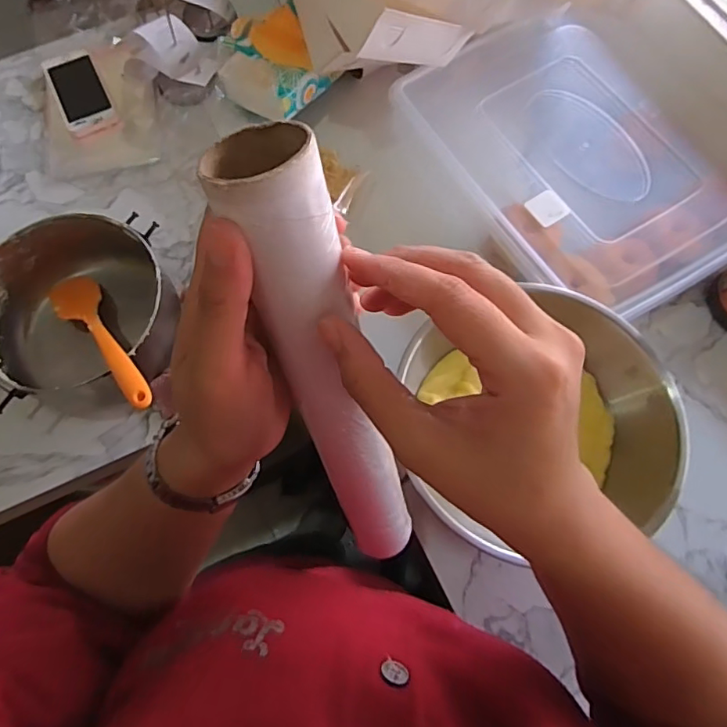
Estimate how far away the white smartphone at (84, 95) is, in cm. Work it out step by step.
Opposite edges: (61, 58), (98, 132)
Real span across the view ≈ 11.0 cm
Span in pixels = √((98 - 61)² + (132 - 58)²) = 83 px
Focal length ≈ 530 px
Depth = focal length × real span / span in pixels = 530 × 11.0 / 83 = 70.2 cm
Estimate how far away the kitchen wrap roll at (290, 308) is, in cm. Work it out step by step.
Opposite edges: (245, 127), (389, 557)
Real span across the view ≈ 24.0 cm
Span in pixels = √((389 - 245)² + (557 - 127)²) = 453 px
Depth = focal length × real span / span in pixels = 530 × 24.0 / 453 = 28.1 cm
